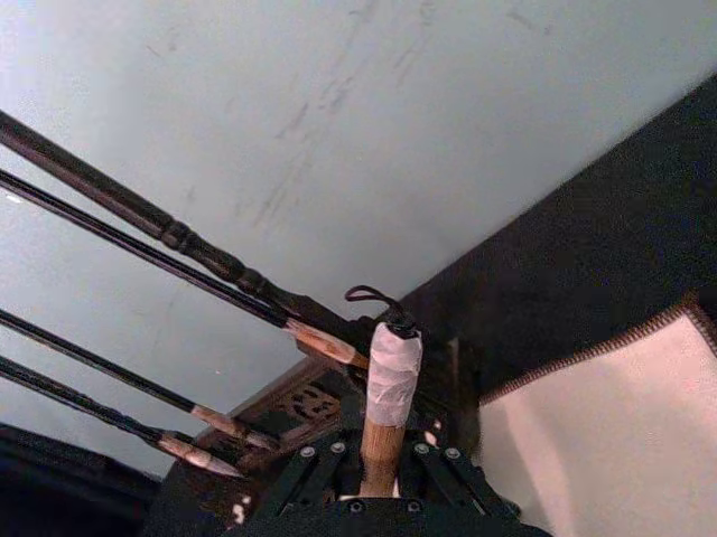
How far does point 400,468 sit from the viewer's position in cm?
13.6

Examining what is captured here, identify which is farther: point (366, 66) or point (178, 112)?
point (178, 112)

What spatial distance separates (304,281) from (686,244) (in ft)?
1.06

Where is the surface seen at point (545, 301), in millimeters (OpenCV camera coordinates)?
(119, 21, 276)

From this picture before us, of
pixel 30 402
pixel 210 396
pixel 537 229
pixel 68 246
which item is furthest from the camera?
pixel 30 402

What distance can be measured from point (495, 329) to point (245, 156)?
0.772 ft

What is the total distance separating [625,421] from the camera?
0.642 feet

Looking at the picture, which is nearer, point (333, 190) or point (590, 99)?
point (590, 99)

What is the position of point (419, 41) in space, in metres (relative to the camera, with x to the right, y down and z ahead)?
(0.041, -0.145, 0.280)

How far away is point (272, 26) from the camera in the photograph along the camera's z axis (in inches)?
11.26

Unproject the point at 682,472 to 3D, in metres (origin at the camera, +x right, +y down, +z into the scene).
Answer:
(0.126, 0.079, 0.169)

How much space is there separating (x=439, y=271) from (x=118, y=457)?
2.852 feet

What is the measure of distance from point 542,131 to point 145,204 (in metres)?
0.26

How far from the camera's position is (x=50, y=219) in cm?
44.7

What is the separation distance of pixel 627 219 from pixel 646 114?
0.09 m

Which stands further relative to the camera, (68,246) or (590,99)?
(68,246)

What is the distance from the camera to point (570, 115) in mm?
298

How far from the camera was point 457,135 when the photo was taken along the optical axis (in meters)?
0.32

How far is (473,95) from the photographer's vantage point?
298 millimetres

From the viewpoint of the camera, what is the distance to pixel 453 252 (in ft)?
1.30

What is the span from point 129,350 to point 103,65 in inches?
16.12

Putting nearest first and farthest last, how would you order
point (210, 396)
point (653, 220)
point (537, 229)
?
point (653, 220), point (537, 229), point (210, 396)

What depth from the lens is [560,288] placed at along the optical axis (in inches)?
10.68
